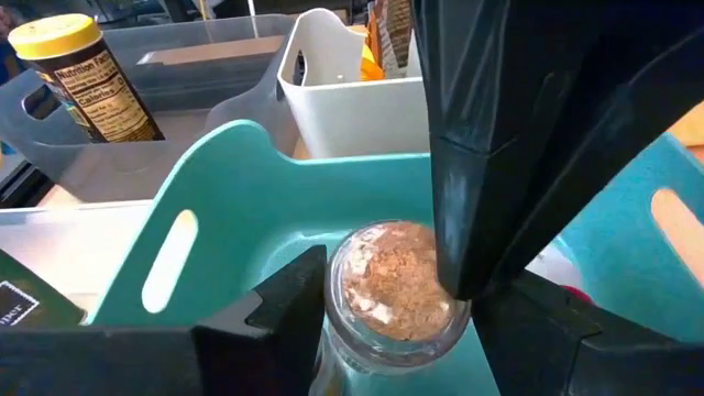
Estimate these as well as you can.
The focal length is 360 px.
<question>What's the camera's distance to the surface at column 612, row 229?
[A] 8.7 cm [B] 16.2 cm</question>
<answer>[B] 16.2 cm</answer>
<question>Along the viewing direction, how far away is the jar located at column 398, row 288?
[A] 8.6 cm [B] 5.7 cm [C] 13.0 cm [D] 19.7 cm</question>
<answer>[A] 8.6 cm</answer>
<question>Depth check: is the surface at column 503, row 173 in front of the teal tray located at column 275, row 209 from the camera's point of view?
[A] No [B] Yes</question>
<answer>[B] Yes</answer>
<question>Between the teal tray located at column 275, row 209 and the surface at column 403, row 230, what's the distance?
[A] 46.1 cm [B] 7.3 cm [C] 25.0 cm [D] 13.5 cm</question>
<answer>[D] 13.5 cm</answer>
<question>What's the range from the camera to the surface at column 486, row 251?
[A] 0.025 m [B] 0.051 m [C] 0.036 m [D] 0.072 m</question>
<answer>[D] 0.072 m</answer>
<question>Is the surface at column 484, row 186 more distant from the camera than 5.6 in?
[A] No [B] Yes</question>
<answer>[A] No</answer>
